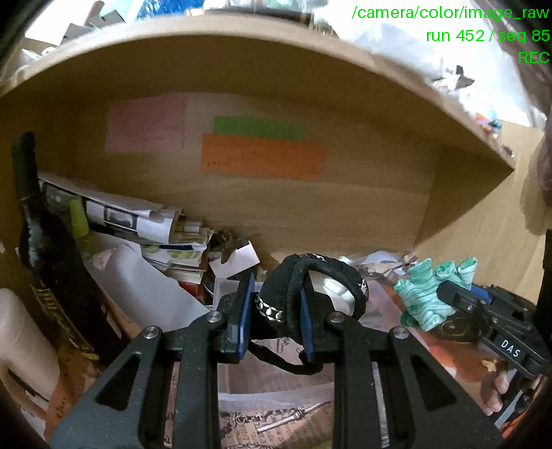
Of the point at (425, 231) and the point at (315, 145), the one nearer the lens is the point at (315, 145).
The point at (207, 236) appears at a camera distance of 0.31 metres.
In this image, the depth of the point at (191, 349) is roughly 0.06 metres.
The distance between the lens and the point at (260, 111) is 0.30 metres.
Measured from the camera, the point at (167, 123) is 0.27 metres away.
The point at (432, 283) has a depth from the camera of 0.14 metres.
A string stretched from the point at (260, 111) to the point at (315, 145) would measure 0.11 metres.
